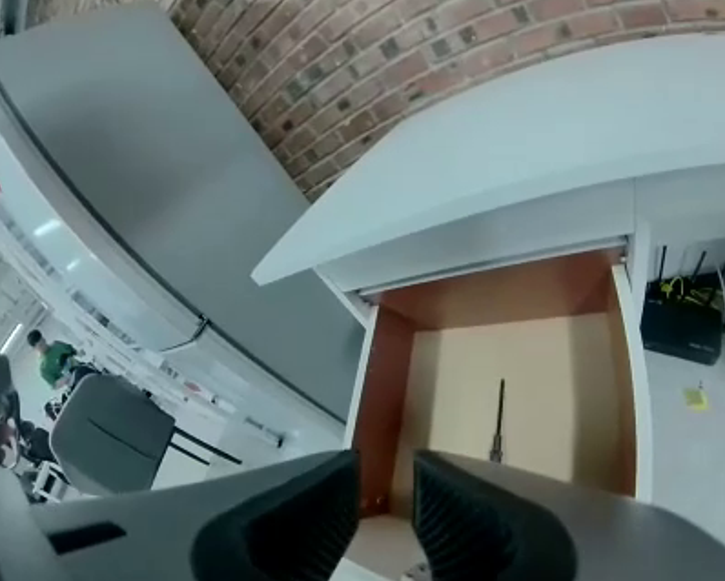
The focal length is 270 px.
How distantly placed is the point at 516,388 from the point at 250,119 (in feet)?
3.228

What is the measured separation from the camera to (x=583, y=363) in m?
0.249

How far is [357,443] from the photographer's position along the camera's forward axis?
0.972 feet

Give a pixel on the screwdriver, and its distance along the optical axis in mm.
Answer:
[500,416], 283 mm

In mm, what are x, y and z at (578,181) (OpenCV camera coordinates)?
(103, -55, 107)

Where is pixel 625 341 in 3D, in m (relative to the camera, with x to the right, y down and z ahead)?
(0.214, 0.038, 0.165)

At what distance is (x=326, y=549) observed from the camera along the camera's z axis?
0.239 ft

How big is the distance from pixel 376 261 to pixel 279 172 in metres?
0.660

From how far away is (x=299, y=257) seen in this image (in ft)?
0.760

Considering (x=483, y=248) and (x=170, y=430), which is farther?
(x=170, y=430)

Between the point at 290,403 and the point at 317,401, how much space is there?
8.9 cm

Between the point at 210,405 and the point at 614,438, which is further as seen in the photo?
the point at 210,405

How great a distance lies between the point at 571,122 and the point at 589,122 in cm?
1.6

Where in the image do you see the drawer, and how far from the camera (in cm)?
[582,396], 23.4 cm

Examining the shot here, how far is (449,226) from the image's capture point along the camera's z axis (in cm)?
21.3

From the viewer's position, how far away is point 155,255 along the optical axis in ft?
1.585

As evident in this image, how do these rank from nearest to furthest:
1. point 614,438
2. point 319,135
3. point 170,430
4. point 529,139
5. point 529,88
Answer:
point 529,139
point 614,438
point 529,88
point 319,135
point 170,430

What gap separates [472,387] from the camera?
0.324 metres

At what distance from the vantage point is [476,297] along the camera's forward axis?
300 millimetres
